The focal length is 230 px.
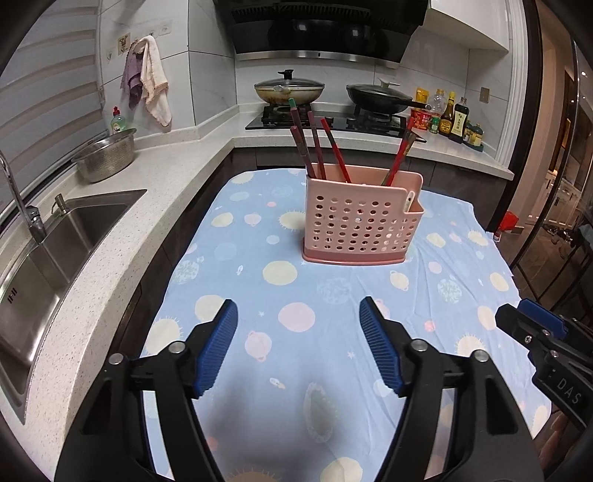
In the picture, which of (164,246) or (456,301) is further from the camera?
(164,246)

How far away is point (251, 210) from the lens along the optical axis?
0.476m

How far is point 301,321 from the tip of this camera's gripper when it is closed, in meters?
0.177

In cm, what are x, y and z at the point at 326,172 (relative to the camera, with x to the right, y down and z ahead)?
(4.5, -10.4, 33.5)

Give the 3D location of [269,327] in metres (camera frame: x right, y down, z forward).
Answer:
(-0.036, 0.114, 0.284)

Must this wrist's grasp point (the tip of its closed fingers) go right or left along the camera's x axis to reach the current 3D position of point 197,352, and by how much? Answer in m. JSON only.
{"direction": "left", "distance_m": 0.035}

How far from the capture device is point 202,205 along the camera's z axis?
53.8 cm

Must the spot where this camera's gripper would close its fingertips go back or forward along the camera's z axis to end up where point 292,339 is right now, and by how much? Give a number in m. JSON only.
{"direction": "forward", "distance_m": 0.141}

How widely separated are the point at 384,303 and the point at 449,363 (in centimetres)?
26.3

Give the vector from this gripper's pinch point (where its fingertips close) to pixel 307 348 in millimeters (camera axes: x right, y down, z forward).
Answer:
(14, 100, 132)

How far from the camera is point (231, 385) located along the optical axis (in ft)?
0.725

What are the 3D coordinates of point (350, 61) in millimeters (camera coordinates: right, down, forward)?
(301, -1003, 964)

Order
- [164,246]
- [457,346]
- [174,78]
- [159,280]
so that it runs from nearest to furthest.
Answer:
[457,346]
[159,280]
[164,246]
[174,78]

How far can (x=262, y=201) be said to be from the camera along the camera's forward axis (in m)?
0.505

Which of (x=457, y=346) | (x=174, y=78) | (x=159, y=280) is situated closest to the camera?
(x=457, y=346)

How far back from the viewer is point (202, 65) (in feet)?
2.107

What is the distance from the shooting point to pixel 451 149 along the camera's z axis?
2.638 feet

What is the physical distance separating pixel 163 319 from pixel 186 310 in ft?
0.133

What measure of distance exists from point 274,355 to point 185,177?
447 mm

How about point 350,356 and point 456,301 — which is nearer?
point 350,356

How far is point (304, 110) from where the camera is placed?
3.093 feet

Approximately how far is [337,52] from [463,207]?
3.284 ft

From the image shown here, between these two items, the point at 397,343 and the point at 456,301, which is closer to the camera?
the point at 397,343

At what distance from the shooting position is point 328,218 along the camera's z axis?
32.0cm

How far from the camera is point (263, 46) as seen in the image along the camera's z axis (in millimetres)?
857

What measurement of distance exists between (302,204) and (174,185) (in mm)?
302

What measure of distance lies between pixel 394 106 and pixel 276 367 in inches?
41.29
